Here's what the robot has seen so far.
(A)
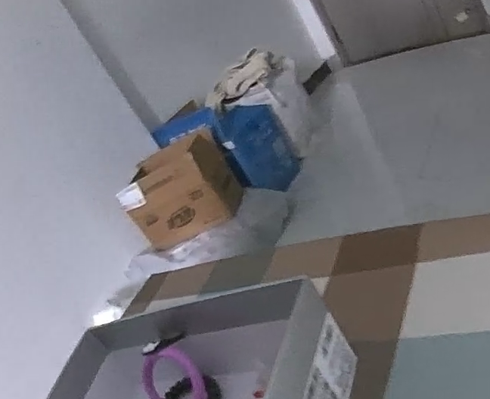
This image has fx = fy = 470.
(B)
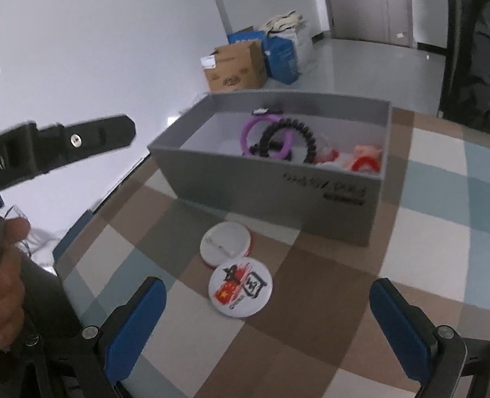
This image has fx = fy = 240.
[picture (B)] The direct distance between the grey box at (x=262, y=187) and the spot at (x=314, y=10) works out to 8 feet.
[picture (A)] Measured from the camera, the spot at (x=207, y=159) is 4 feet away.
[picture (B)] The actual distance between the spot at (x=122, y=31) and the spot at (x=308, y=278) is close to 4 feet.
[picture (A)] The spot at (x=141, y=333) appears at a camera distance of 1 foot.
